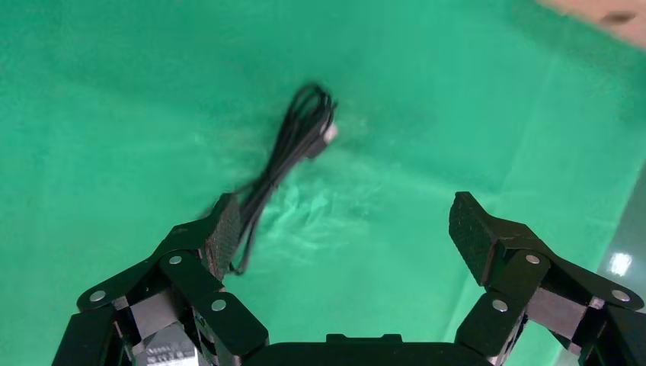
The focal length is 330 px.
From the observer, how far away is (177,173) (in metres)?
0.20

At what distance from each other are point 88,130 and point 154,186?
0.05 m

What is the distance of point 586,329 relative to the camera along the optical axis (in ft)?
0.30

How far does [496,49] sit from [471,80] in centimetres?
3.0

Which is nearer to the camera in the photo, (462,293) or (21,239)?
(21,239)

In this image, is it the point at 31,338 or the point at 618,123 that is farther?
the point at 618,123

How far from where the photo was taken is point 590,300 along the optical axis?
88mm

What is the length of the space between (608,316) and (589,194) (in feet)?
0.92

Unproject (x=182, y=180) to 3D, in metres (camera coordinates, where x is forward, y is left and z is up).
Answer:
(0.206, 0.089, 0.004)

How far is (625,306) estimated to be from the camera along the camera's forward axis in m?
0.09

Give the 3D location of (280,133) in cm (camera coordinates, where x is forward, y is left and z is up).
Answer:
(21.5, 2.9, 3.5)

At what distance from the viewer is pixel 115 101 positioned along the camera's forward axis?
0.613 feet

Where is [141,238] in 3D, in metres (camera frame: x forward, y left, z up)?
(0.207, 0.115, -0.032)

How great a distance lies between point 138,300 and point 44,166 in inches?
5.86

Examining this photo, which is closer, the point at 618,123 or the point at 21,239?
the point at 21,239

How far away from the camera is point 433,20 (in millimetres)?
226

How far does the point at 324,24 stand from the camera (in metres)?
0.21

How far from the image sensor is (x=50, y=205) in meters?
0.19

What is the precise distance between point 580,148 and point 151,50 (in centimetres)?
33.9

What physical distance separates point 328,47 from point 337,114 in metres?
0.04

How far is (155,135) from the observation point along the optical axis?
196 mm
